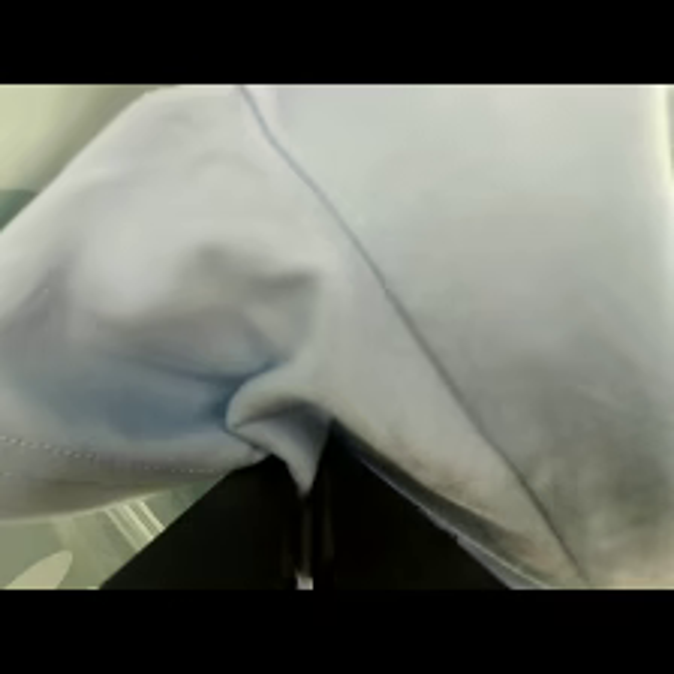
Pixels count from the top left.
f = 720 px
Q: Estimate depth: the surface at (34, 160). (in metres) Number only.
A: 0.12
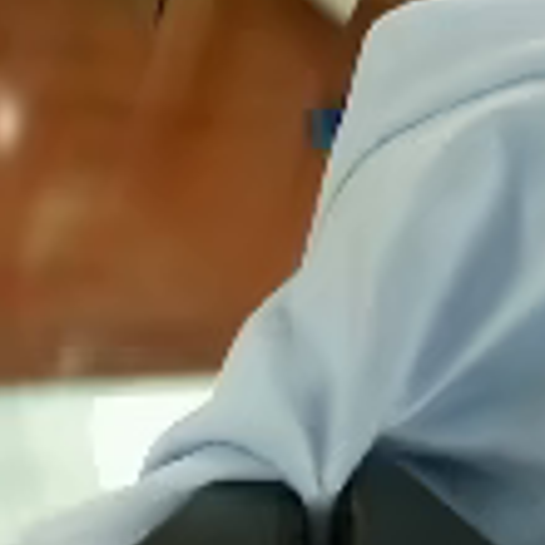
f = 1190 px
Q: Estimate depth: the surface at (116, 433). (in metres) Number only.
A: 0.82
